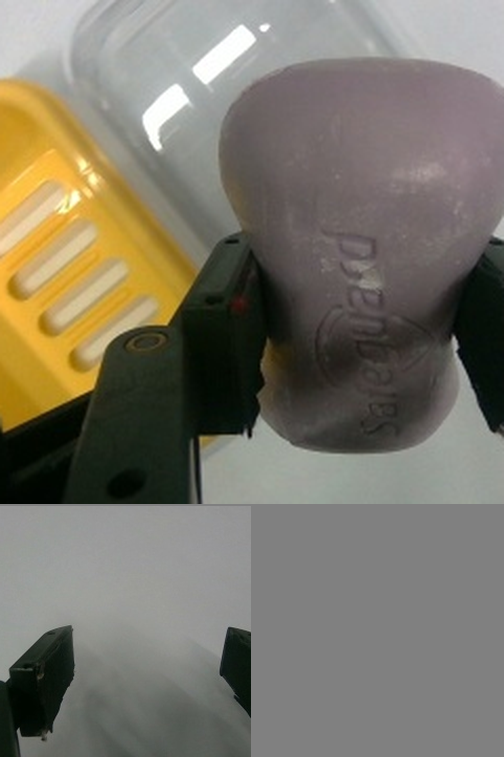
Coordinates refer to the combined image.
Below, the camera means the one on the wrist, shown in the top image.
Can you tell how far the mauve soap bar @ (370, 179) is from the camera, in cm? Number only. 6.4
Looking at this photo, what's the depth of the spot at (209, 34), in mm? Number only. 165
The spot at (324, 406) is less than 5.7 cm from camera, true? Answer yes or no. no
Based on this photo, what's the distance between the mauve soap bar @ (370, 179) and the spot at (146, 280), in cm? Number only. 11.9
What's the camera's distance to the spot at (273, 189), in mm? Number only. 70
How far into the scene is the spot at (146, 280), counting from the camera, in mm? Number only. 168
